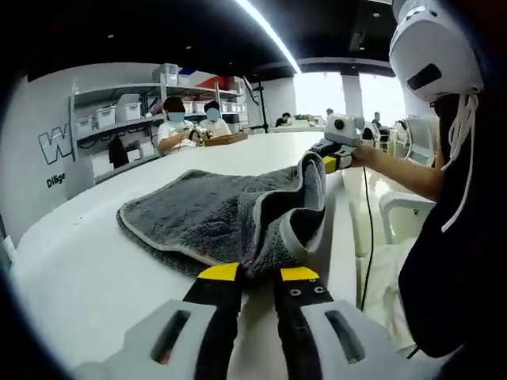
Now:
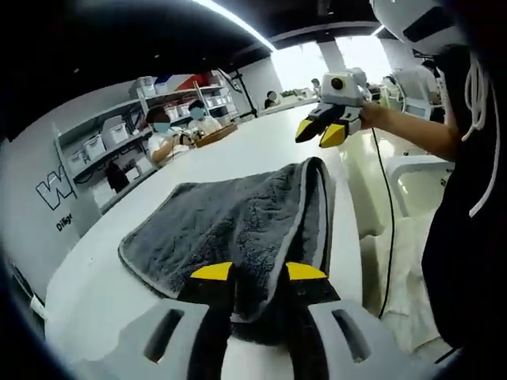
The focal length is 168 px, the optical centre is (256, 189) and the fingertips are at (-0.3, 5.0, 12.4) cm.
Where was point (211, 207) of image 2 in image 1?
[224, 192]
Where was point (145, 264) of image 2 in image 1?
[149, 228]
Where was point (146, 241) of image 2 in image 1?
[150, 210]
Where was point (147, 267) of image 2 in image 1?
[152, 230]
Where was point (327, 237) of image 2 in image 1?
[322, 240]
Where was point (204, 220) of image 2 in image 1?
[217, 202]
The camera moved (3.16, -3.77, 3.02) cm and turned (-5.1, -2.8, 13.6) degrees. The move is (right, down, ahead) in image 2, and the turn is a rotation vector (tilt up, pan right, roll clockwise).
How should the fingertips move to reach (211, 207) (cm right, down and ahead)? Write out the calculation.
Match in image 1: (224, 192)
Lens distortion: small
Without the rotation = (224, 192) rotated by (5.1, 2.8, -13.6) degrees = (232, 184)
Shift in y = 184 - 207 = -23 px
Pixels from centre = 184 - 189 = -5 px
Depth = (focal length * move down - pixels from centre * move ahead) / shift = (168 * (-3.77) - (-5) * 3.02) / (-23) = (-633.36 - (-15.1)) / (-23) = -618.26 / (-23) = 26.9 cm
Right of the camera = (x - centre x) * depth / focal length = (211 - 256) * 26.9 / 168 = -7.2 cm
Down from the camera = (y - centre y) * depth / focal length = (207 - 189) * 26.9 / 168 = 2.9 cm
From the fingertips = (right, down, depth) - fingertips = (-7.2, 2.9, 26.9) - (-0.3, 5.0, 12.4) = (-6.9, -2.1, 14.5) cm
Would closing now pinch that exact spot? no
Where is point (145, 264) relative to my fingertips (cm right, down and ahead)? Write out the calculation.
Match in image 1: (149, 228)
Lens distortion: too large to triangulate
Depth ≈ 19.2 cm
Right of the camera ≈ -16.6 cm
Down from the camera ≈ 11.2 cm
From the fingertips = (right, down, depth) - fingertips = (-16.6, 11.2, 19.2) - (-0.3, 5.0, 12.4) = (-16.3, 6.2, 6.8) cm
Would closing now pinch that exact spot? no
